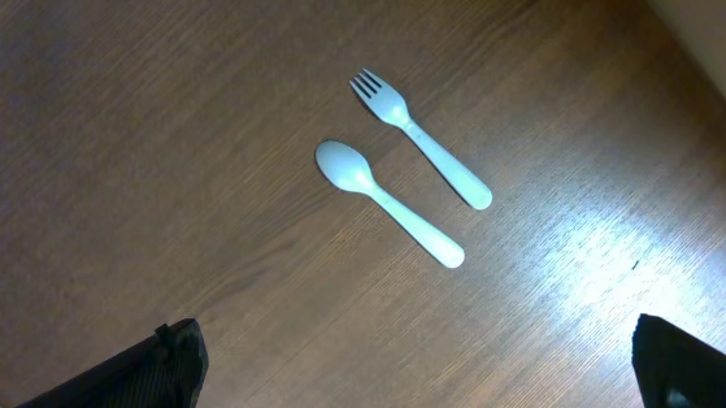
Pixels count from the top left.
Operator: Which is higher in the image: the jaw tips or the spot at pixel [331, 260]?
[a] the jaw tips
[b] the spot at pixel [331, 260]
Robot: [b]
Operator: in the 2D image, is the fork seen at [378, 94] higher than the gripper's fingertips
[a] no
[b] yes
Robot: [b]
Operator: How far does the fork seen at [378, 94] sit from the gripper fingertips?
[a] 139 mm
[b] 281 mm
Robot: [b]
